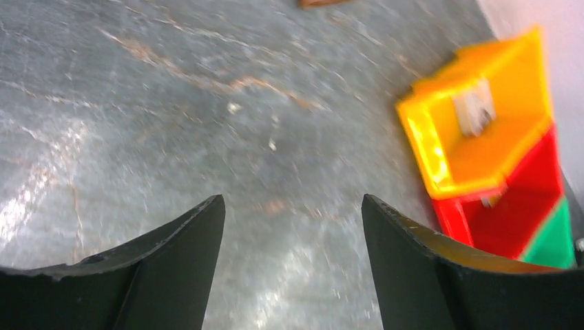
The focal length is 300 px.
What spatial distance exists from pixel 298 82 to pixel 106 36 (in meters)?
0.149

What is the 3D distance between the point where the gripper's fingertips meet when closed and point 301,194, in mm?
139

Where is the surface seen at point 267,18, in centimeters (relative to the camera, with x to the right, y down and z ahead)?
(-2.5, -12.5, 25.1)

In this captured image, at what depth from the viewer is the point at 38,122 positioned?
0.186m

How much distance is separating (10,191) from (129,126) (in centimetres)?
7.8

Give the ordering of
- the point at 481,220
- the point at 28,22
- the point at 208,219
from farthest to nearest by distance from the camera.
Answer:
the point at 481,220, the point at 28,22, the point at 208,219

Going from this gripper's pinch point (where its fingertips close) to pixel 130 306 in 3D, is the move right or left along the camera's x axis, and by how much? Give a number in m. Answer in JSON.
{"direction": "left", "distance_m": 0.034}

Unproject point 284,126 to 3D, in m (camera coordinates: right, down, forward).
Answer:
(-0.011, -0.036, 0.270)

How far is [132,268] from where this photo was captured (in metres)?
0.066

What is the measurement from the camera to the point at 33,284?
0.141 ft

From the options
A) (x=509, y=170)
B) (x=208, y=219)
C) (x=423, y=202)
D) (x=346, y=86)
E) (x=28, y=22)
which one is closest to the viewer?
(x=208, y=219)

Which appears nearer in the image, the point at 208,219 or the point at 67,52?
the point at 208,219

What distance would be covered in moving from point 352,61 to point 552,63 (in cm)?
31.9

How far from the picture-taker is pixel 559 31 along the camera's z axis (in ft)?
1.213

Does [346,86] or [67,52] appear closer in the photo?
[67,52]

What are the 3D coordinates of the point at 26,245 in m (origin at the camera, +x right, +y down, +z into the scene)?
(-0.174, 0.051, 0.190)

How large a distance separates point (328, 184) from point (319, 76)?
106mm

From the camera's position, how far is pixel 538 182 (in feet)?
1.348

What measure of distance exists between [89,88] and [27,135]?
4.6 cm

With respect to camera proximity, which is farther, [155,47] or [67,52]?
[155,47]

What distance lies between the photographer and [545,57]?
40.7 centimetres

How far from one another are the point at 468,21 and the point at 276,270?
39.0 centimetres

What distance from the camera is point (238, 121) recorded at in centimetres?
24.9

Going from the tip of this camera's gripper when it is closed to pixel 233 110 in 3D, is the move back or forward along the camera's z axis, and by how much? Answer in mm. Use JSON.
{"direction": "forward", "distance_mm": 96}

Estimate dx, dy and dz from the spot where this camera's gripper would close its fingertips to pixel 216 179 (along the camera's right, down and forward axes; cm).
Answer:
(-6.4, -0.7, 9.6)

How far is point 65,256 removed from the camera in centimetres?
20.1

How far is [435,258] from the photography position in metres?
0.074
